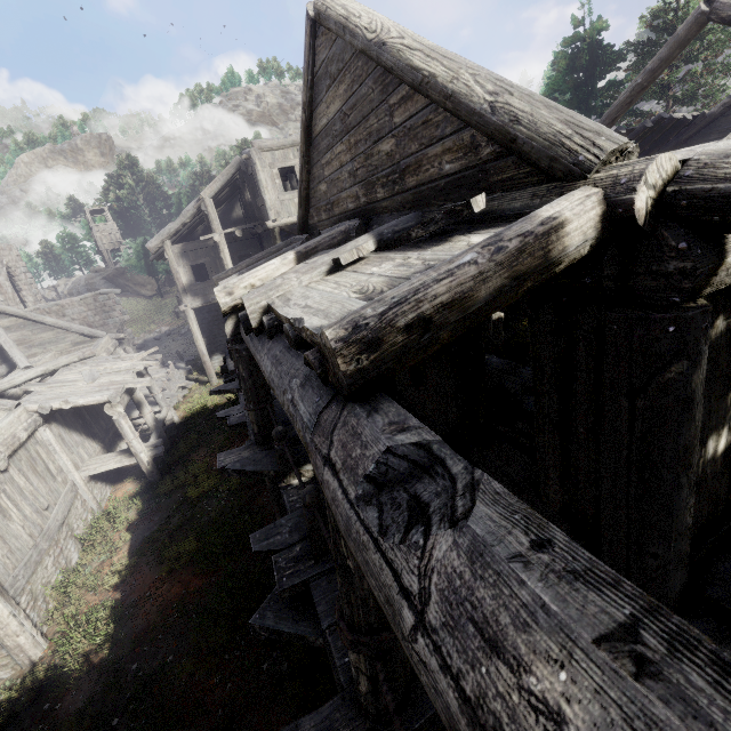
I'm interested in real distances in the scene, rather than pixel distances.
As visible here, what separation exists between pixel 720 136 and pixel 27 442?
2396cm

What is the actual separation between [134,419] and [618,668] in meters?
22.1

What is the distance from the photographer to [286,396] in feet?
8.68

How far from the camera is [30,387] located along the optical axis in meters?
12.4

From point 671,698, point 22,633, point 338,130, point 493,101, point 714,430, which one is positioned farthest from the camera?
point 22,633

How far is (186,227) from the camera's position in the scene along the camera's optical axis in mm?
19828

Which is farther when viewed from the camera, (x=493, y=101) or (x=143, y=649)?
(x=143, y=649)

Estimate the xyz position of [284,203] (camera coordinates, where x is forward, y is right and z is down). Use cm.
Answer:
(1545, -340, -683)

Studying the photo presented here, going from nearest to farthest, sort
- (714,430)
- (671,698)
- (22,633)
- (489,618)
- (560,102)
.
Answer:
1. (671,698)
2. (489,618)
3. (714,430)
4. (22,633)
5. (560,102)

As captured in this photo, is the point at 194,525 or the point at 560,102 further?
the point at 560,102

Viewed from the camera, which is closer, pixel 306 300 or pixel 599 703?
pixel 599 703

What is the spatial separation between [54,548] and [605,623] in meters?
14.2

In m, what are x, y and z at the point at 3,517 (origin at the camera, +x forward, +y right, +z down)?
(9.16, -9.06, 3.82)

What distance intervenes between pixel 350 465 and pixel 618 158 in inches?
107

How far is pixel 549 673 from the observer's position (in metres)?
0.69

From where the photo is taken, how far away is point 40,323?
18234 millimetres

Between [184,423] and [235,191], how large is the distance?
13076mm

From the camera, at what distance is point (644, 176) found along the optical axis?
2170mm

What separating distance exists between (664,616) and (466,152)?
3768 mm

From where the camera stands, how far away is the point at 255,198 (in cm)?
1686

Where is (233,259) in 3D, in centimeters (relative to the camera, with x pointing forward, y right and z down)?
(1955, -706, -565)

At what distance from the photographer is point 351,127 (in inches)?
214

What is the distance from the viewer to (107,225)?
57500mm
